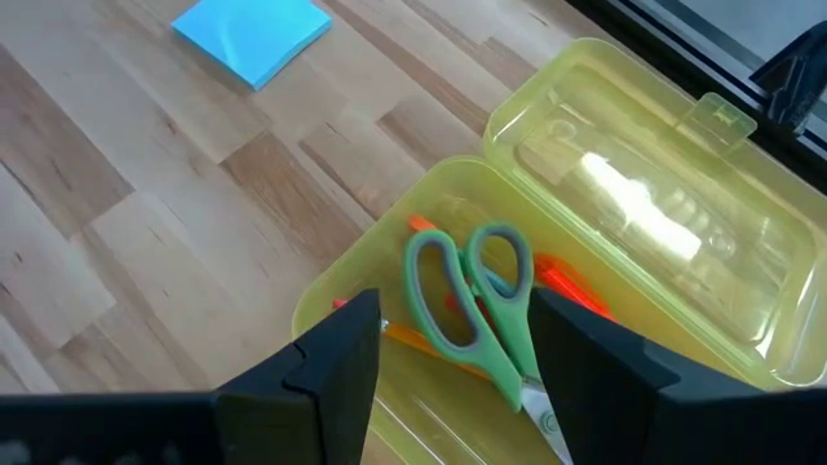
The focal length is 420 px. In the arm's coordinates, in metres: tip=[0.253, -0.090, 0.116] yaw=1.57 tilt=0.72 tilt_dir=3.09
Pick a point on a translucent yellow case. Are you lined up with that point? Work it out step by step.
Translucent yellow case: at (636, 186)
Going straight down, the gripper lands at: (434, 344)
Offset right in the picture ≈ 0.136 m
Offset up in the picture ≈ 0.105 m
Picture right, in the arm's axes = (cos(yaw), sin(yaw)) = (cos(1.57), sin(1.57)) = (0.001, 1.000)
Picture up, in the arm's axes = (-sin(yaw), cos(yaw)) = (-1.000, 0.001)
Move = offset right × picture right + offset up × picture up = 0.136 × (0.001, 1.000) + 0.105 × (-1.000, 0.001) = (-0.105, 0.136) m
Goal = tip + move = (0.253, -0.090) + (-0.105, 0.136) = (0.148, 0.046) m
Length of the move = √((-0.105)² + 0.136²) = 0.172 m
Lined up (within 0.02 m)? 0.172 ≥ 0.02, so no
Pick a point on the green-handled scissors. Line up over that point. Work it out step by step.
Green-handled scissors: at (509, 366)
Going straight down, the gripper lands at: (434, 344)
Offset right in the picture ≈ 0.038 m
Offset up in the picture ≈ -0.010 m
Picture right, in the arm's axes = (cos(yaw), sin(yaw)) = (cos(1.57), sin(1.57)) = (0.001, 1.000)
Picture up, in the arm's axes = (-sin(yaw), cos(yaw)) = (-1.000, 0.001)
Move = offset right × picture right + offset up × picture up = 0.038 × (0.001, 1.000) + (-0.010) × (-1.000, 0.001) = (0.010, 0.038) m
Goal = tip + move = (0.253, -0.090) + (0.010, 0.038) = (0.263, -0.052) m
Length of the move = √(0.010² + 0.038²) = 0.039 m
Already lined up (within 0.02 m)? 0.039 ≥ 0.02, so no
